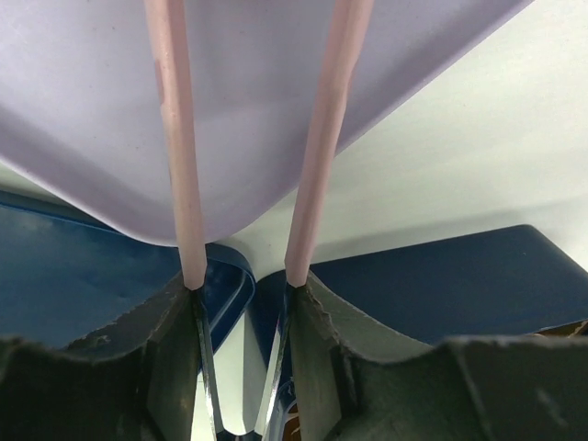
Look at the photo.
Prompt: How far ahead, along the approach direction, is the lilac plastic tray at x=22, y=73 from the gripper fingers? Reply in plain English.
Response: 1.8 cm or so.

